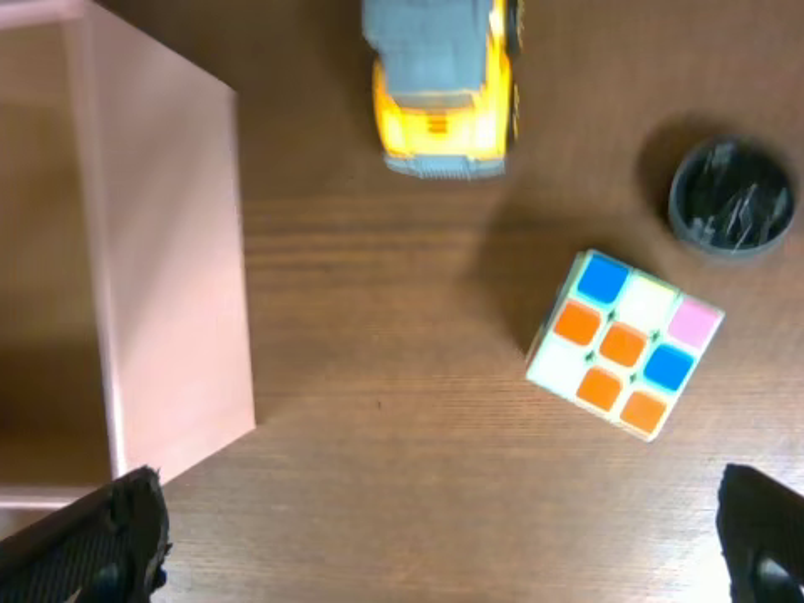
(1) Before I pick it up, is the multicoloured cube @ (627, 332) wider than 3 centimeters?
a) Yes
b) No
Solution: a) Yes
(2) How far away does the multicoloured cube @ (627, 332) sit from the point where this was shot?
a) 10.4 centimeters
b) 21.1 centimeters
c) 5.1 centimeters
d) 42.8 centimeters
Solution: b) 21.1 centimeters
